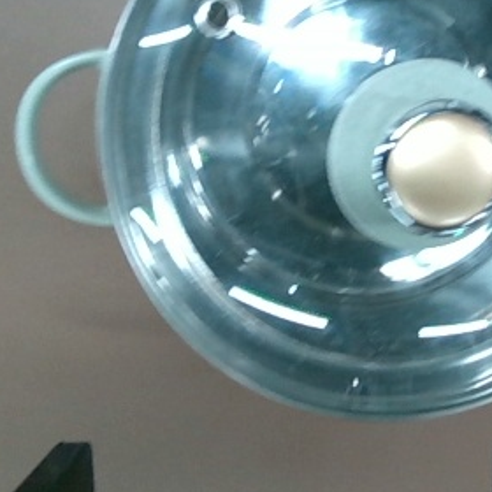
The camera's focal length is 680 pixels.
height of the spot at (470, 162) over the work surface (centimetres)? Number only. 18.9
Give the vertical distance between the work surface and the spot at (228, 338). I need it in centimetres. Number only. 12.5
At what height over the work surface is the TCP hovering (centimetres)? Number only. 25.4
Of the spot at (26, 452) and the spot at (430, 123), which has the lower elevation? spot at (26, 452)
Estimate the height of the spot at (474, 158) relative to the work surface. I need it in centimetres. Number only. 18.9
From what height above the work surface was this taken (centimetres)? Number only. 40.2
